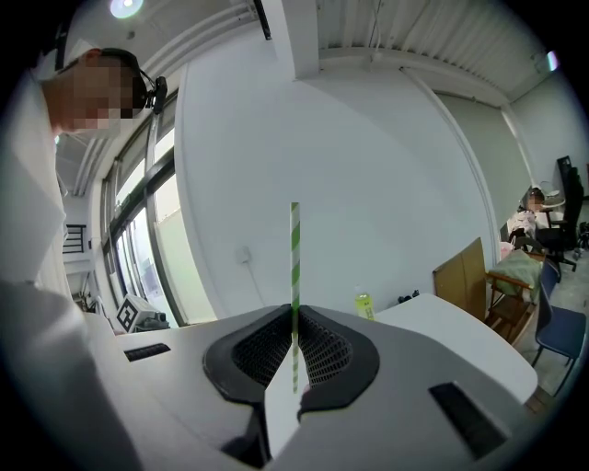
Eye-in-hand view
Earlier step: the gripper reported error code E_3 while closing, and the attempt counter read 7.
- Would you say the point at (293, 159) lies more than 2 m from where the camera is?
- No
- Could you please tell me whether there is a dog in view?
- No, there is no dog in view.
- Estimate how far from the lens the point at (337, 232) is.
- I'd say 0.713 m.
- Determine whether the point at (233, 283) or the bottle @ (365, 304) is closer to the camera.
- The bottle @ (365, 304) sits closer.
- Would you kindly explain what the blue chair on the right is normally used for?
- A chair is normally used for sitting on.
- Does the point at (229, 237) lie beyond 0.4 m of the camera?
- Yes
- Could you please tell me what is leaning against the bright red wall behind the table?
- The wall behind the table is actually white rather than red, and a brown panel stands near it on the right.
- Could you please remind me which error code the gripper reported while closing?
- Error code E_3.
